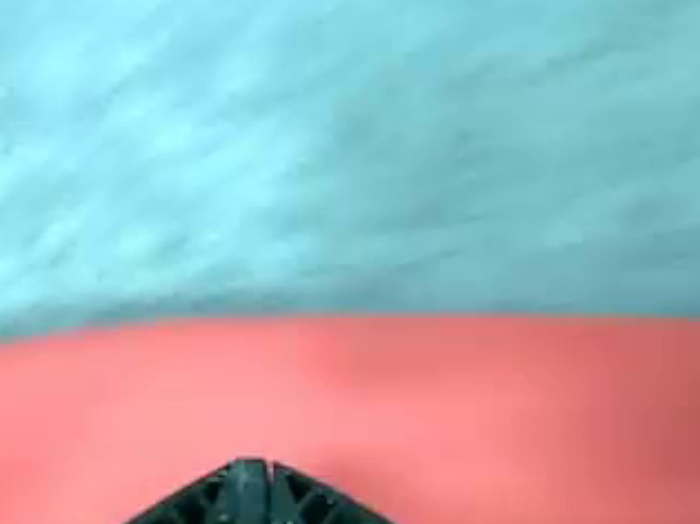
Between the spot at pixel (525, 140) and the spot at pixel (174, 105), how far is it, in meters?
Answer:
0.049 m
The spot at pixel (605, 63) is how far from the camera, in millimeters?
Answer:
142 mm
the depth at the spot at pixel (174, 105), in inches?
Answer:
5.6 in
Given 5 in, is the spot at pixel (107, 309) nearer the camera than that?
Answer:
no
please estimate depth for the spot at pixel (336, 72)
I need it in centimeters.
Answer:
14.1 cm
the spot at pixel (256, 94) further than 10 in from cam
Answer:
no
